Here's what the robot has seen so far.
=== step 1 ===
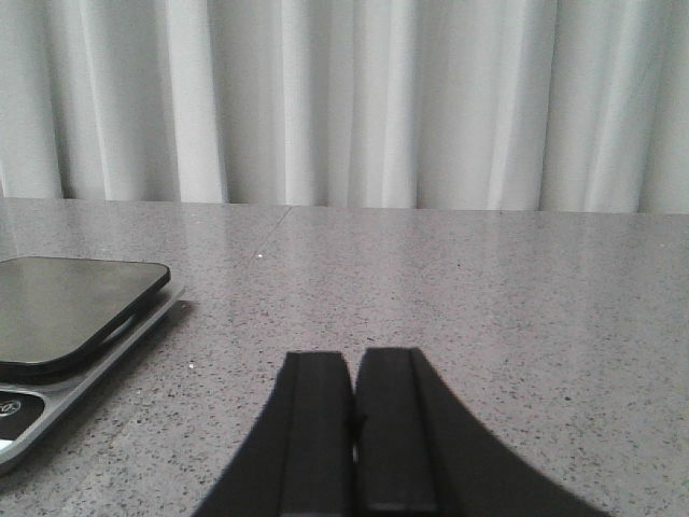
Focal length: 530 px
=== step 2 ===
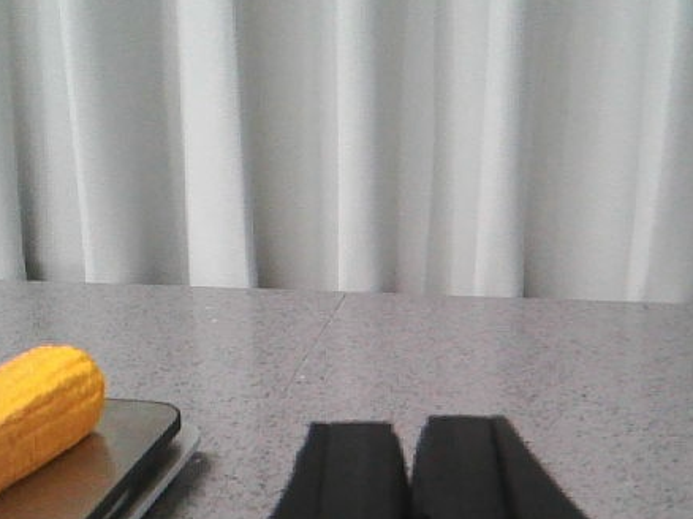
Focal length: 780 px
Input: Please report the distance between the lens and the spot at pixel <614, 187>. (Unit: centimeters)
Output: 70.1 centimetres
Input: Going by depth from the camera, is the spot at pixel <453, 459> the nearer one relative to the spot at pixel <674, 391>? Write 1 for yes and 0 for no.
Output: 1
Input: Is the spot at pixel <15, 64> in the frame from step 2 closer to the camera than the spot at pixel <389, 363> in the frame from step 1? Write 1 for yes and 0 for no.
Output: 0
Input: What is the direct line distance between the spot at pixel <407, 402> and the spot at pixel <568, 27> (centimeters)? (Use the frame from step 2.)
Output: 37.9 centimetres
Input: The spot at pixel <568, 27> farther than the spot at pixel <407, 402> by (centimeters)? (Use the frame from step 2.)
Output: 17.5 centimetres
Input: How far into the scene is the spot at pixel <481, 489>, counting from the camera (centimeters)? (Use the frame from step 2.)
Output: 9.0 centimetres
